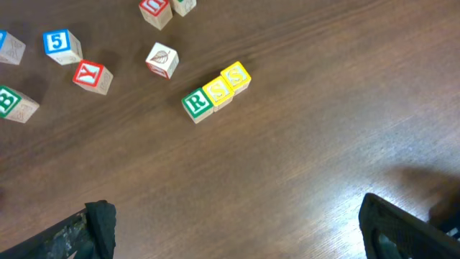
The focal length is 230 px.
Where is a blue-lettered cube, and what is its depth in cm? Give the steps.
Location: (11, 46)
Opposite edges: (12, 37), (12, 64)
Size in pixels = 64 - 37 = 27 px
Real size: about 3.4 cm
Distance = focal length * real size / size in pixels = 230 * 3.4 / 27 = 29.0 cm
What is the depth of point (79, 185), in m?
0.292
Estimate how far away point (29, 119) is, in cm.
30.0
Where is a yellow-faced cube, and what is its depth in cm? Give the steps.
Location: (235, 75)
Opposite edges: (229, 66), (244, 88)
Size in pixels = sqrt((244 - 229)^2 + (88 - 66)^2) = 27 px
Real size: about 3.5 cm
Distance = focal length * real size / size in pixels = 230 * 3.5 / 27 = 29.8 cm
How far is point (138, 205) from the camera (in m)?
0.294
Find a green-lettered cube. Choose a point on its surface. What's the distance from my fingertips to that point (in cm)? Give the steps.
Where the fingertips would meet: pixel (228, 212), depth: about 9.5 cm
Green-lettered cube: pixel (198, 106), depth: about 29.2 cm
Ahead = object depth - fingertip depth = 29.2 - 9.5 = 19.7 cm
Right of the fingertips: about -3.8 cm
Down from the fingertips: about -6.2 cm
Straight-line distance = sqrt(ahead^2 + right^2 + down^2) = sqrt(19.7^2 + (-3.8)^2 + (-6.2)^2) = 21.0 cm
